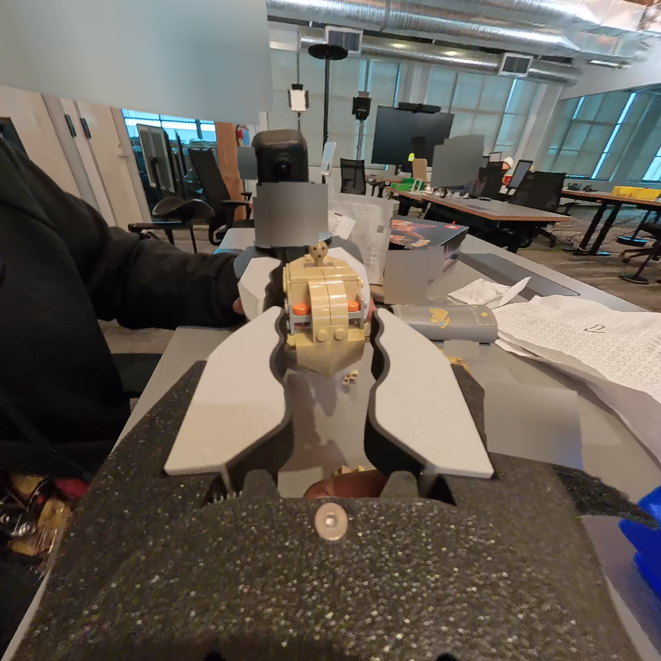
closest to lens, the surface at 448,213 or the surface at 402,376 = surface at 402,376
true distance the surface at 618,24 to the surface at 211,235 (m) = 6.31
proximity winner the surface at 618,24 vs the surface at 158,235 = surface at 158,235
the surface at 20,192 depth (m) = 0.24
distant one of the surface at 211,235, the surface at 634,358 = surface at 211,235
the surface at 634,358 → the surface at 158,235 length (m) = 3.07
